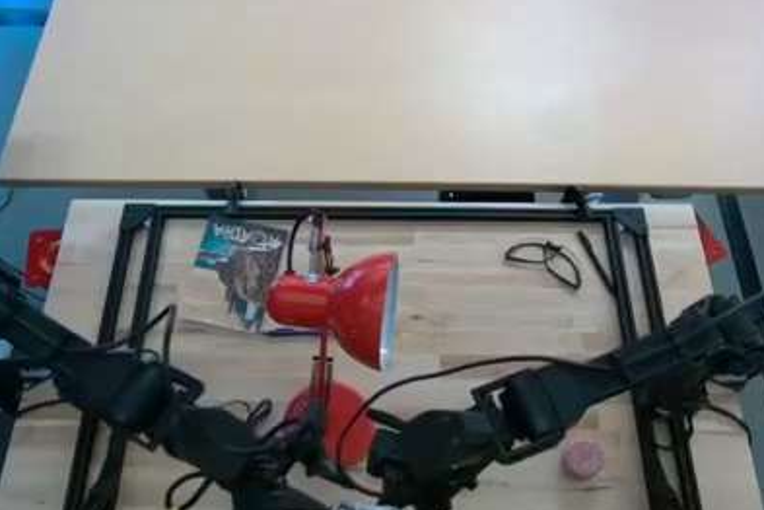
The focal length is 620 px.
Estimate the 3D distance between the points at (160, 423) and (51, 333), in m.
0.150
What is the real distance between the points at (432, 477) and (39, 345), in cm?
42.3
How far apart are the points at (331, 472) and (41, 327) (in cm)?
33.2
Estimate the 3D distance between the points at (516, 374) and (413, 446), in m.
0.131
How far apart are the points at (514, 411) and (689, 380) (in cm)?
34.5
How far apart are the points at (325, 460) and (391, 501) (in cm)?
11.3
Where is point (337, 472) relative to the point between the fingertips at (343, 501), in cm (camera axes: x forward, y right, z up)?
-2.1, -0.5, 3.9
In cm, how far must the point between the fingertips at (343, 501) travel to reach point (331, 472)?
5.5
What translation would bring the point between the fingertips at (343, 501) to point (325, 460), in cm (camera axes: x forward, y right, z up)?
-1.8, -1.8, 5.1
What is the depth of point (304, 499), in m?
0.704
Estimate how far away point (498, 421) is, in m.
0.608
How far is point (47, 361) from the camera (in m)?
0.613
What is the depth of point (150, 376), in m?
0.609
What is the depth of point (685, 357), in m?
0.613
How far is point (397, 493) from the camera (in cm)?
73.8
